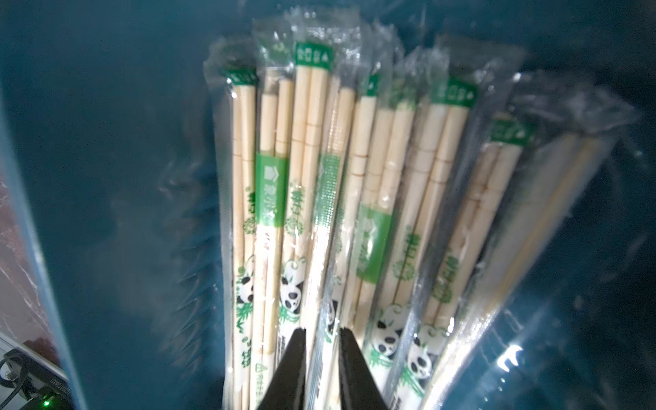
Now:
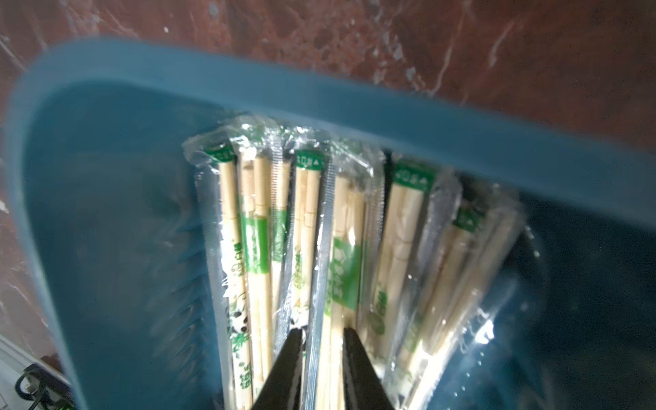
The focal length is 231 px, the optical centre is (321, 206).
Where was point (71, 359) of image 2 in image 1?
[59, 315]
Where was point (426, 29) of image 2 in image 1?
out of view
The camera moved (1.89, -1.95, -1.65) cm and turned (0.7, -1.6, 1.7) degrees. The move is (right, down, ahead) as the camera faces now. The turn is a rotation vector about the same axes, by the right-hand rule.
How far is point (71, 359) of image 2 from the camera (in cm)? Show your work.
In image 1: (59, 315)
Lens distortion: small, but non-square pixels can throw off triangulation
Depth by eye ≈ 8.0 cm
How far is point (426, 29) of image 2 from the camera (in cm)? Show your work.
In image 1: out of view, so can't triangulate
Depth by eye ≈ 7.4 cm
